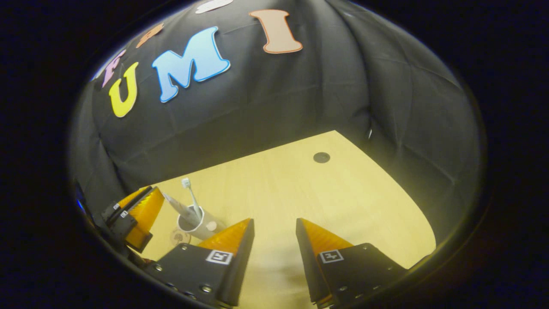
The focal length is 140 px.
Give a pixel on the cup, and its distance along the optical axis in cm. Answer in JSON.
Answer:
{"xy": [202, 225], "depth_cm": 22.1}

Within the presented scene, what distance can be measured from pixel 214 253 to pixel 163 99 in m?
0.626

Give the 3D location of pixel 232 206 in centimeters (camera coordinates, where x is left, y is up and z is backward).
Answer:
(10.4, -11.5, -35.5)

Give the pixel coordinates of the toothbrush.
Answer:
(186,183)

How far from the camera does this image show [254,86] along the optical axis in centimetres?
40.6

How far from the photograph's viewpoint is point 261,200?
35.2 cm

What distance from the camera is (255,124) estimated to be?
49.8cm

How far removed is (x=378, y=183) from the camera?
0.304 meters

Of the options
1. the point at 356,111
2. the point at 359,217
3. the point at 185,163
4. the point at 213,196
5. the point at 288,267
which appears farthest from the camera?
the point at 185,163

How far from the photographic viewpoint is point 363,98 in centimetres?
43.8

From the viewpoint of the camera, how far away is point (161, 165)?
0.554 meters

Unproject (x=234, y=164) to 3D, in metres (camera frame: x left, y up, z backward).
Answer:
(0.137, 0.015, -0.511)

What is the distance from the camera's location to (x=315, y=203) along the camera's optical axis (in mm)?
309

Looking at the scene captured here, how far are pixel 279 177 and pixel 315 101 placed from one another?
0.351 m

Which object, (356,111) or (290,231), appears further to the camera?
(356,111)

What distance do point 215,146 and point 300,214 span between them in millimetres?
429

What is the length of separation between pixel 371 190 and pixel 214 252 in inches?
14.55

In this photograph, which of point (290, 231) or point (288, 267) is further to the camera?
point (290, 231)

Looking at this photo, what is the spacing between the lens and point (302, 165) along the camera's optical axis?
1.400 ft

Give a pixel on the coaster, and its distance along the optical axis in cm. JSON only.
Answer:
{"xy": [179, 236], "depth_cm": 27.8}
